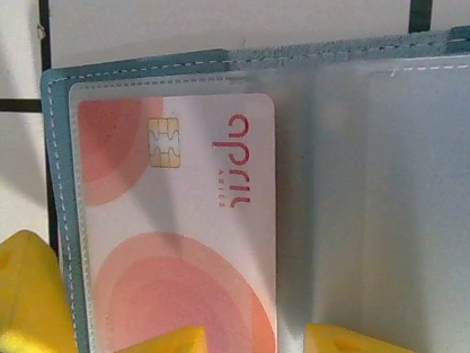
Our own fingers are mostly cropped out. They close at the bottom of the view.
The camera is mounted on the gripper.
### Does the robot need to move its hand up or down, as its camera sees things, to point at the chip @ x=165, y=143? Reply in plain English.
As shown by the wrist cam, the gripper reaches the chip @ x=165, y=143 in aim by moving up.

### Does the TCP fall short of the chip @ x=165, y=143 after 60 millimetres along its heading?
No.

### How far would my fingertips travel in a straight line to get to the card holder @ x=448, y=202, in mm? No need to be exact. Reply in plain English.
The distance separating the card holder @ x=448, y=202 from the fingertips is 48 millimetres.

